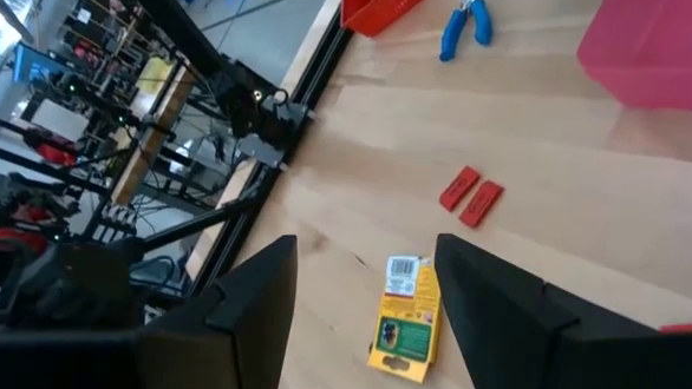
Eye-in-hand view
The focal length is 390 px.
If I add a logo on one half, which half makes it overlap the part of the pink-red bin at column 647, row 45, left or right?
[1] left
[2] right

[2]

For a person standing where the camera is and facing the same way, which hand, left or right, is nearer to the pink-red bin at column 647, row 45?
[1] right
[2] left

[1]

